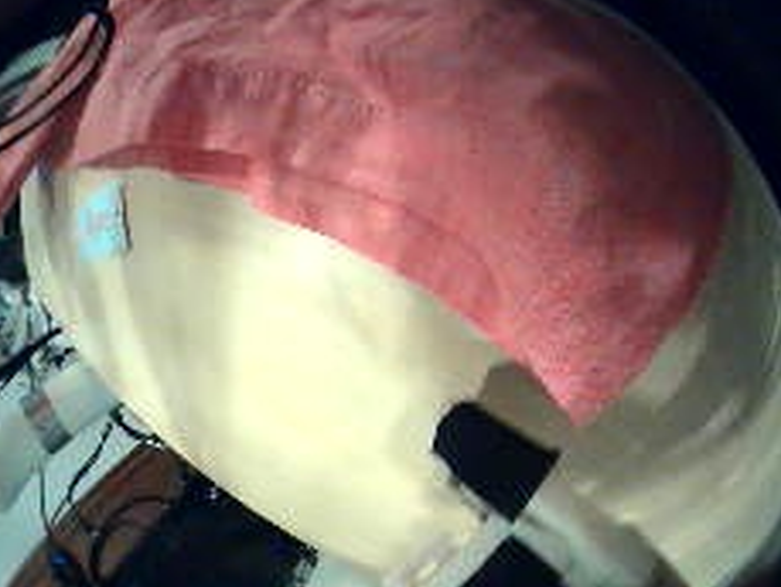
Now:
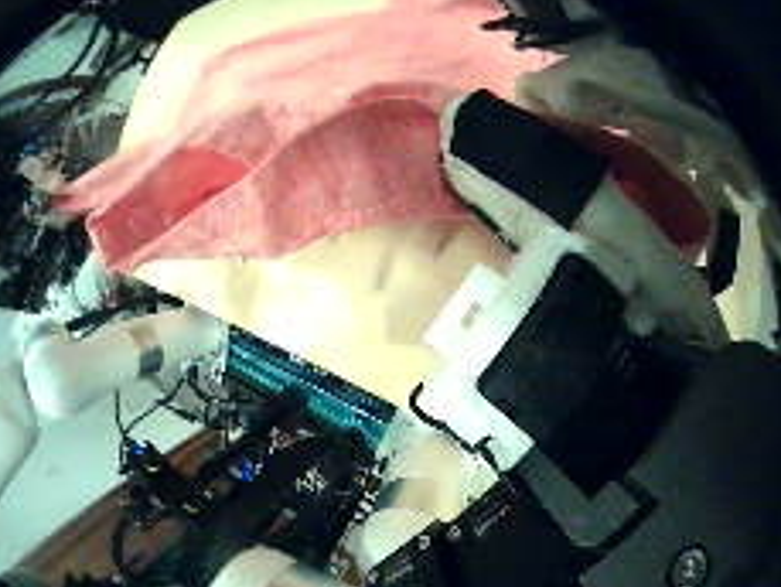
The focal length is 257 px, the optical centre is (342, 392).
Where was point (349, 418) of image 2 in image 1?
hidden
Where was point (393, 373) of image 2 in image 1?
[284, 517]
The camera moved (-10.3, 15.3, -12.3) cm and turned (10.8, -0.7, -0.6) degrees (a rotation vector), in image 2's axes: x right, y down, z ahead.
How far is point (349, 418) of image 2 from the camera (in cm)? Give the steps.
Same point in image 1: hidden, so can't triangulate
Estimated depth ≈ 40.3 cm
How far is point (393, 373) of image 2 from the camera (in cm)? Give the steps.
Same point in image 1: (284, 517)
Lens distortion: too large to triangulate
Estimated depth ≈ 29.1 cm
